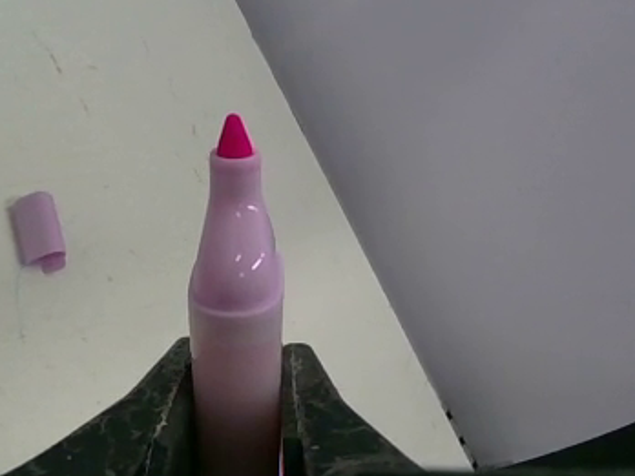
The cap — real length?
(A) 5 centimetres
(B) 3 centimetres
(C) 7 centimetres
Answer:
(A) 5 centimetres
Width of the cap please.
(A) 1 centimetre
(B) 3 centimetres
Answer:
(B) 3 centimetres
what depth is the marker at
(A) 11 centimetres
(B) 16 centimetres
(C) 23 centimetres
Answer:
(A) 11 centimetres
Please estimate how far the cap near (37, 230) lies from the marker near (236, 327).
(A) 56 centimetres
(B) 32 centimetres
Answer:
(B) 32 centimetres
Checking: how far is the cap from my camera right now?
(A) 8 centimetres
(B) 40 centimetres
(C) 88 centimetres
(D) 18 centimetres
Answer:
(B) 40 centimetres
